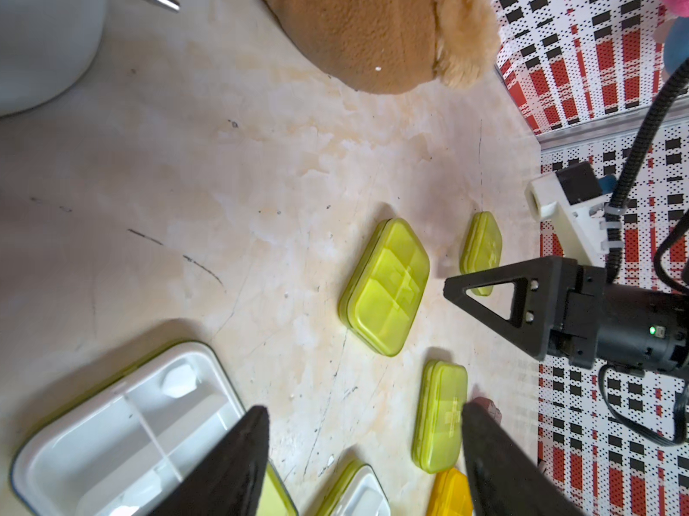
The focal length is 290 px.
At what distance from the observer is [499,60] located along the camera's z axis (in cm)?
50.4

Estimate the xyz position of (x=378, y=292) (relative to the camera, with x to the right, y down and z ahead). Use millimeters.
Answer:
(27, 24, 218)

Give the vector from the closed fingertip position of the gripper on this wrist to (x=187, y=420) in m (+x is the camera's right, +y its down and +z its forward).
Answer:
(-0.076, 0.019, 0.040)

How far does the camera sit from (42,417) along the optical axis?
0.12 meters

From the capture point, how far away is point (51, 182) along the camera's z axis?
0.392 feet

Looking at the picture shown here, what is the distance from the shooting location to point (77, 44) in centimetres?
11.2

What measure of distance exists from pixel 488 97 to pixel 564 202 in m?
0.30

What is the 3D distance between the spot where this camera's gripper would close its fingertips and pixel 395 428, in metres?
0.20

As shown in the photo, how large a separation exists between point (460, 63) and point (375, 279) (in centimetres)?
13.6

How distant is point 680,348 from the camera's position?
176 mm

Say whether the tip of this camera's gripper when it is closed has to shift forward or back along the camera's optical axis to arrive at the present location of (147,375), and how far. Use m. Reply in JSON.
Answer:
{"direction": "forward", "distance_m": 0.031}

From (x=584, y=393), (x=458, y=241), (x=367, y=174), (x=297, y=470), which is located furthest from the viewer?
(x=584, y=393)

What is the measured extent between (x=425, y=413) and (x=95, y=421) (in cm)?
25.7

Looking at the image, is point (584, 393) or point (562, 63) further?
point (584, 393)

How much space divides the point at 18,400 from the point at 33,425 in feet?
0.04

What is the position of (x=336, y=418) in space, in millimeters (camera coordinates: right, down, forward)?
(-5, 112, 219)

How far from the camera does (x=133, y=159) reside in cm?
13.7

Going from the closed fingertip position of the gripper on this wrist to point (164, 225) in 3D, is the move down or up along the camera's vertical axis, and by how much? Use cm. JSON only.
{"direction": "up", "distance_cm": 6.4}

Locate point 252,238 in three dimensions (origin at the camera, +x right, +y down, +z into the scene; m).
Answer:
(-0.053, -0.011, 0.174)

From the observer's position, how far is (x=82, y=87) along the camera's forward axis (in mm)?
125

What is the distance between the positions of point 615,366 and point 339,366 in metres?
0.21

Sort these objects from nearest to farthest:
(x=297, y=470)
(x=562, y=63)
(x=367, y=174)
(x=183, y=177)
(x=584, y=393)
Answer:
(x=183, y=177) < (x=297, y=470) < (x=367, y=174) < (x=562, y=63) < (x=584, y=393)

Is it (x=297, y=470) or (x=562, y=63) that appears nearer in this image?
(x=297, y=470)

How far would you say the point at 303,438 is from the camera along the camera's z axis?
0.20 meters

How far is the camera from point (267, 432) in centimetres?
9.7

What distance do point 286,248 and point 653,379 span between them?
78.5 cm

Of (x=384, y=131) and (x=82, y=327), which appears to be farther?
(x=384, y=131)
